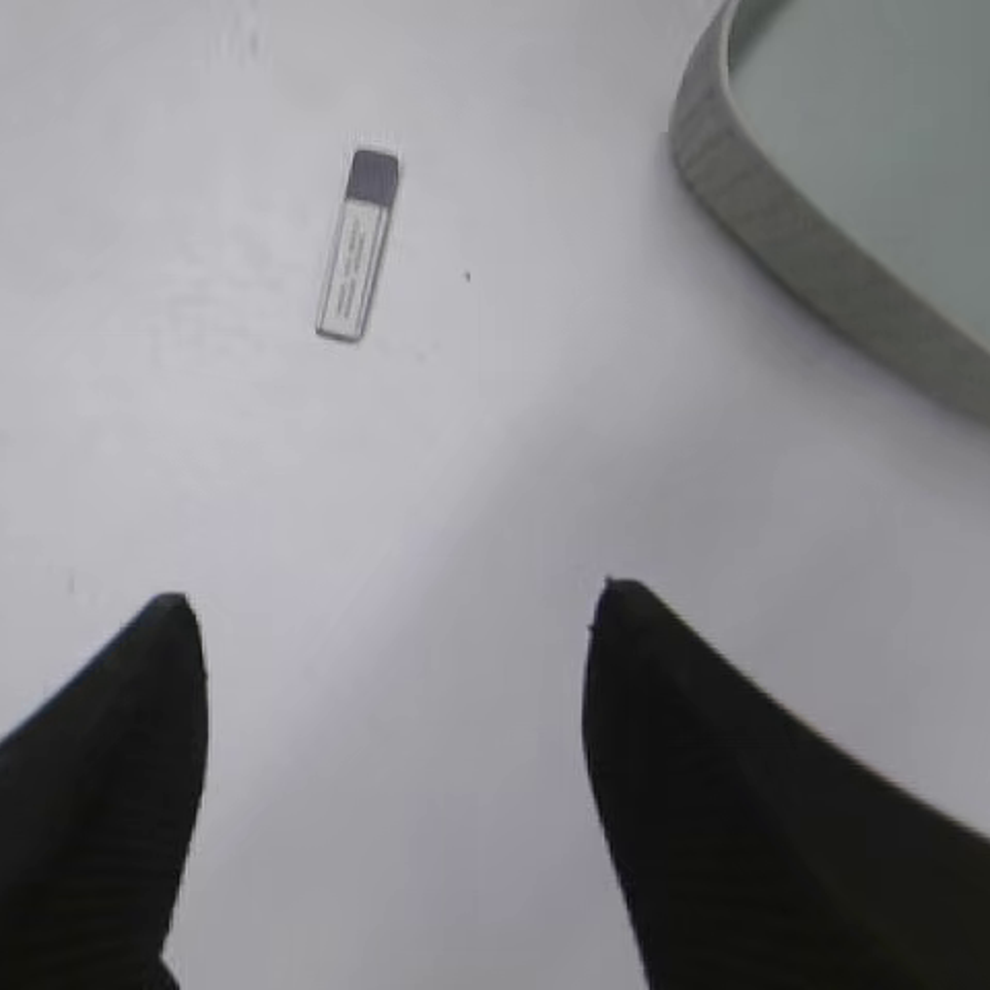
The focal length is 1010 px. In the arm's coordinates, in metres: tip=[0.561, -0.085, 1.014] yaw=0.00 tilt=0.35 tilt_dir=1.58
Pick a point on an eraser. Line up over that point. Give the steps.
Eraser: at (359, 242)
Going straight down, the gripper lands at: (389, 477)
Error right in the picture: about -0.010 m
Error up in the picture: about 0.079 m
Picture right, in the arm's axes = (cos(yaw), sin(yaw)) = (cos(0.00), sin(0.00)) = (1.000, 0.000)
Picture up, in the arm's axes = (-sin(yaw), cos(yaw)) = (0.000, 1.000)
Move = error right * picture right + error up * picture up = -0.010 * (1.000, 0.000) + 0.079 * (0.000, 1.000) = (-0.010, 0.079) m
Target = tip + move = (0.561, -0.085) + (-0.010, 0.079) = (0.551, -0.006) m
Distance to move = sqrt((-0.010)^2 + 0.079^2) = 0.080 m
Already lined up (within 0.02 m)? 0.080 >= 0.02, so no
